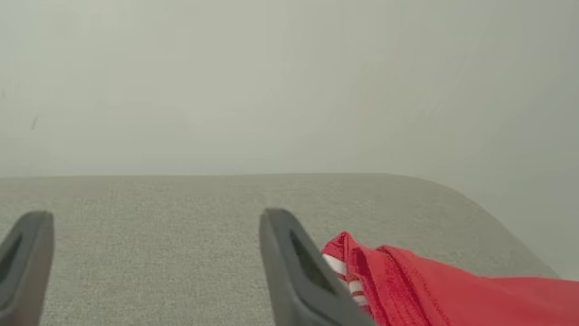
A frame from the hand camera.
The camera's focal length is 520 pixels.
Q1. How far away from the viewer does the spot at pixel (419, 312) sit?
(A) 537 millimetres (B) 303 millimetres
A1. (B) 303 millimetres

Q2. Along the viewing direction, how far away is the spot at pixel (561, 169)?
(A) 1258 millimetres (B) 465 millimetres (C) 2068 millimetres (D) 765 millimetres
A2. (D) 765 millimetres

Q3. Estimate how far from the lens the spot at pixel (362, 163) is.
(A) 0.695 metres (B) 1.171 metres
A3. (A) 0.695 metres

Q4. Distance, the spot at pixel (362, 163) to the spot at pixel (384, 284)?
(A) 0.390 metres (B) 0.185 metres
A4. (A) 0.390 metres

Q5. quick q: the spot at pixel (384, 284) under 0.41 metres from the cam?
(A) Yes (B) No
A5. (A) Yes

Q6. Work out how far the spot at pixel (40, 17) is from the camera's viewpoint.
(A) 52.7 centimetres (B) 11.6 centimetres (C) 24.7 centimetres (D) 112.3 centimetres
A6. (A) 52.7 centimetres

